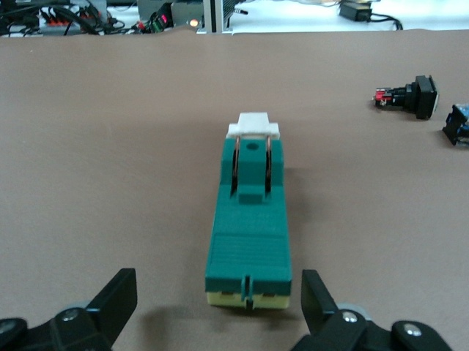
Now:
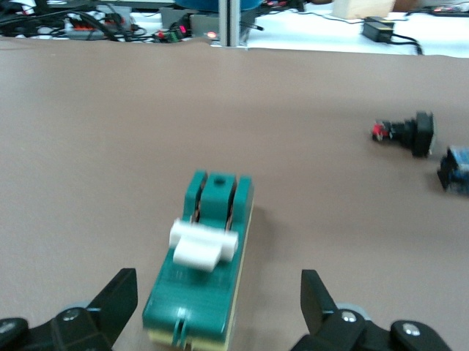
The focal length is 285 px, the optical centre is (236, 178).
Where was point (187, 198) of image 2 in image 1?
[223, 164]
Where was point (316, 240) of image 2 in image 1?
[346, 199]
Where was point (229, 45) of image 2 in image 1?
[214, 31]
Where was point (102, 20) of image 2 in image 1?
[78, 13]
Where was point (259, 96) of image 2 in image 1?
[257, 76]
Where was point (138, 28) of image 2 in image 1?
[117, 21]
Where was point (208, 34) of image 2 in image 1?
[190, 22]
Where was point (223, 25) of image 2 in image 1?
[208, 12]
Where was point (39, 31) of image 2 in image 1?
[10, 28]
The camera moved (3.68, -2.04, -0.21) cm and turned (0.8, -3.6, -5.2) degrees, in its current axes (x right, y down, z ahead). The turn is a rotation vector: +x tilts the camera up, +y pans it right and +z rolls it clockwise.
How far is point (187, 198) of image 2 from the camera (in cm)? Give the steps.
Match in image 1: (223, 164)
Lens distortion: small
Corrected for the turn = (223, 164) rotated by (-0.8, 3.6, 5.2) degrees = (242, 168)
Disparity in x = 242 - 187 = 55 px
Pixels from centre = 242 - 236 = 6 px
Depth = (focal length × move right - pixels from centre × move ahead) / disparity = (285 × 3.68 - 6 × (-0.21)) / 55 = (1048.8 - (-1.26)) / 55 = 1050.06 / 55 = 19.1 cm
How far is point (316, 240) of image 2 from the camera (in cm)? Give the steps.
Match in image 1: (346, 199)
Lens distortion: small
Corrected for the turn = (346, 199) rotated by (-0.8, 3.6, 5.2) degrees = (365, 215)
Disparity in x = 365 - 316 = 49 px
Pixels from centre = 365 - 236 = 129 px
Depth = (focal length × move right - pixels from centre × move ahead) / disparity = (285 × 3.68 - 129 × (-0.21)) / 49 = (1048.8 - (-27.09)) / 49 = 1075.89 / 49 = 22.0 cm
